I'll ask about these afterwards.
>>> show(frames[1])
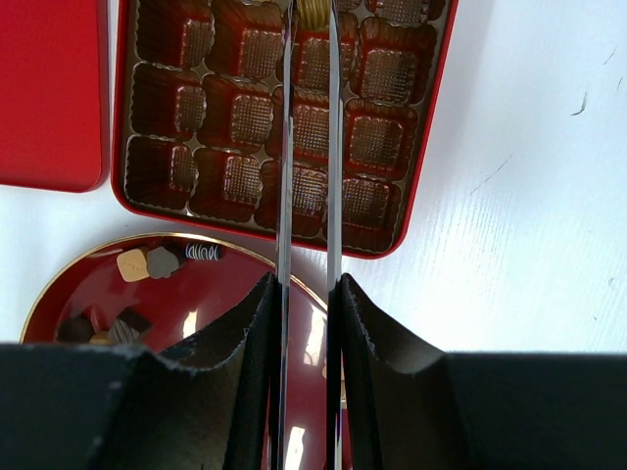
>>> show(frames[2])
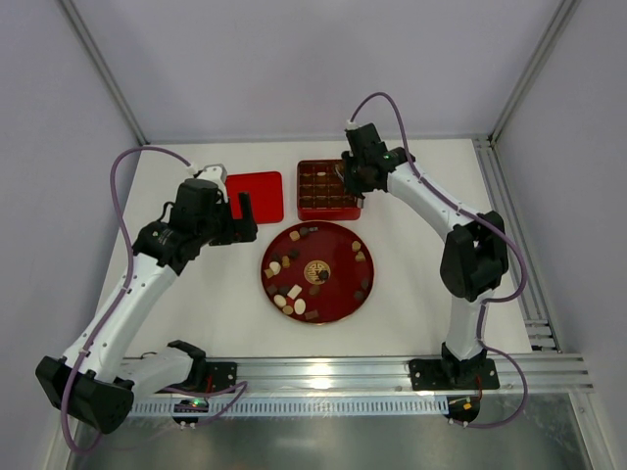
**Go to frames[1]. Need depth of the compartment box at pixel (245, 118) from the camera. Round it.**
27 cm.

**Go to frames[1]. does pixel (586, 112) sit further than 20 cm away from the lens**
Yes.

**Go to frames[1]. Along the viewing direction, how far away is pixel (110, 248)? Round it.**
29 cm.

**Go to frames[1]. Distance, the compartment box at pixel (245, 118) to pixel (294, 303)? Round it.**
14 cm.

